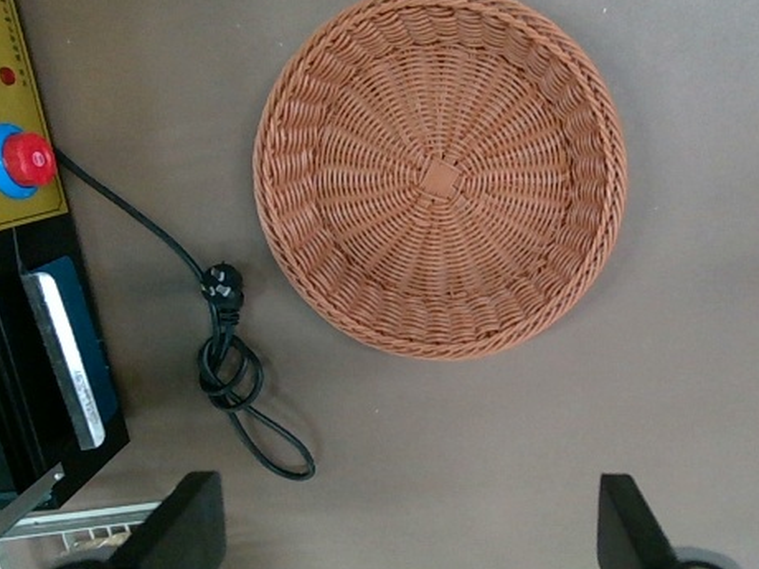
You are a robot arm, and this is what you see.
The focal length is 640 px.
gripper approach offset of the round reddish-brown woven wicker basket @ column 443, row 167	39.2 centimeters
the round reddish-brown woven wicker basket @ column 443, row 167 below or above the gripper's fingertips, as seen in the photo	above
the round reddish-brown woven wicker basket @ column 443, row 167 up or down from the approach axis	up
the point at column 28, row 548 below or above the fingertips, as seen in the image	below
